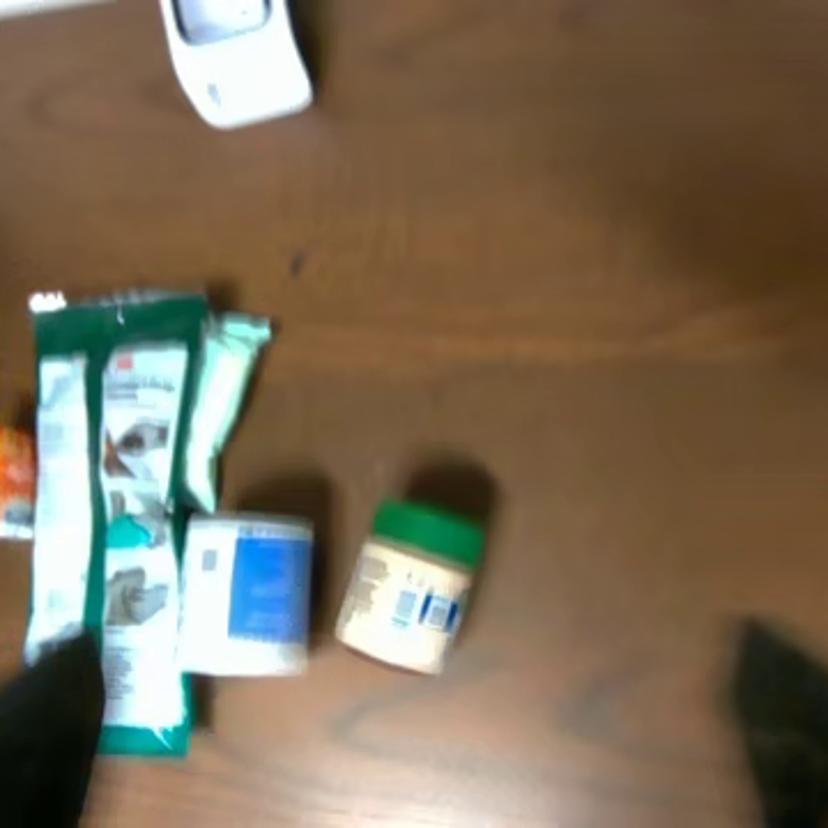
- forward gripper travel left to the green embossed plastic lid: 27.0 centimetres
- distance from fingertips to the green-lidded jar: 30.6 centimetres
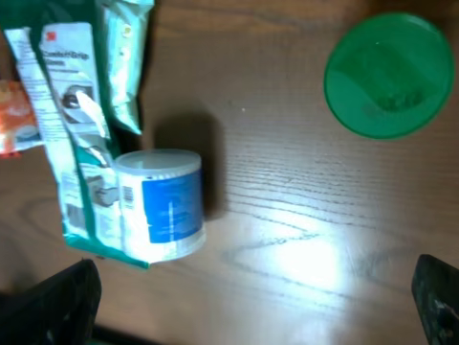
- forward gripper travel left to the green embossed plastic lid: 9.9 centimetres
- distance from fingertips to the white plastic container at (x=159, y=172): 17.4 centimetres
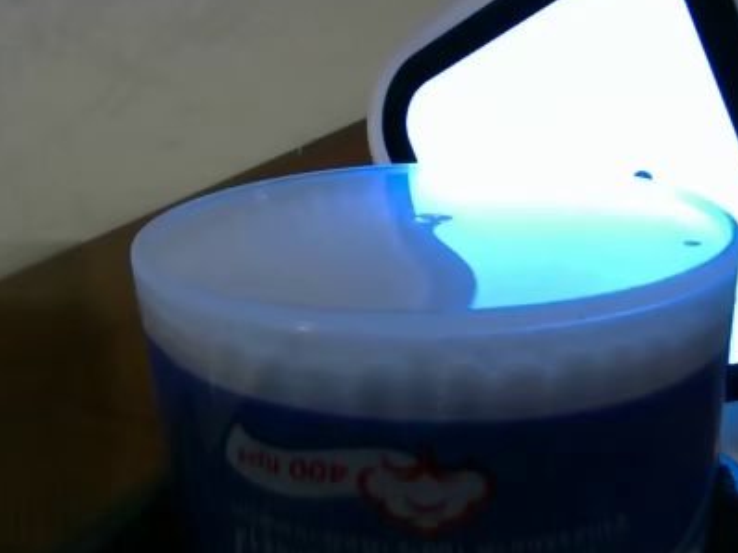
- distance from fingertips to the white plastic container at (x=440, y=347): 4.8 centimetres
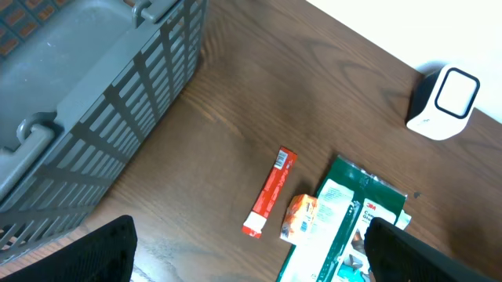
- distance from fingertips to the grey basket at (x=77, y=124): 16.5 centimetres
